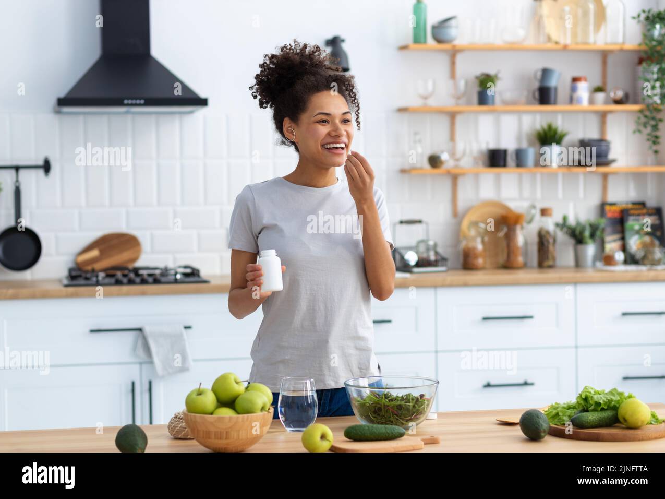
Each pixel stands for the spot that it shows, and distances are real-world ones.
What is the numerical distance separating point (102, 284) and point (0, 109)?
1115 mm

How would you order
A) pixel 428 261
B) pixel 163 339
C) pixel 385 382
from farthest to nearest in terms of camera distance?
pixel 428 261 → pixel 163 339 → pixel 385 382

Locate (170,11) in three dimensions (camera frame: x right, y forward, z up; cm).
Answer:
(-79, 395, 116)

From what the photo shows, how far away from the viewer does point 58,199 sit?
389 centimetres

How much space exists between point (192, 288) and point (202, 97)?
3.11ft

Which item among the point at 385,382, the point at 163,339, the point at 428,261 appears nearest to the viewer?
the point at 385,382

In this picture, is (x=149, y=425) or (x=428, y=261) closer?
(x=149, y=425)

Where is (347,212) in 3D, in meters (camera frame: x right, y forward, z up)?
(0.04, 2.01, 0.09)

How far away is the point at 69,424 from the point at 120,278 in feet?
2.04

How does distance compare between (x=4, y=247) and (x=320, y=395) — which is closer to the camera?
(x=320, y=395)

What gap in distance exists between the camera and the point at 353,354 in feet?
6.35

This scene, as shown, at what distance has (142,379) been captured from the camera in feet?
10.8

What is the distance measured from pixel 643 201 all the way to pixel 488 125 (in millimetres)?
943

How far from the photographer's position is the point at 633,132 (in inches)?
166

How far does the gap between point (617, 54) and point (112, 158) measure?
2684 millimetres

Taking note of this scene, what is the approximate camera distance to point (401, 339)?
347 cm

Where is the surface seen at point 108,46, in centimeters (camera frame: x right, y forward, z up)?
(-105, 379, 95)

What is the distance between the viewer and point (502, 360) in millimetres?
3531

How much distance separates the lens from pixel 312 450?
55.1 inches

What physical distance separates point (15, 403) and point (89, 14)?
1.86 metres

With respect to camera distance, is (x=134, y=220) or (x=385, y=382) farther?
(x=134, y=220)

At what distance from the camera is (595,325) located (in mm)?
3600

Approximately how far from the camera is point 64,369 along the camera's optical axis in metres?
3.25
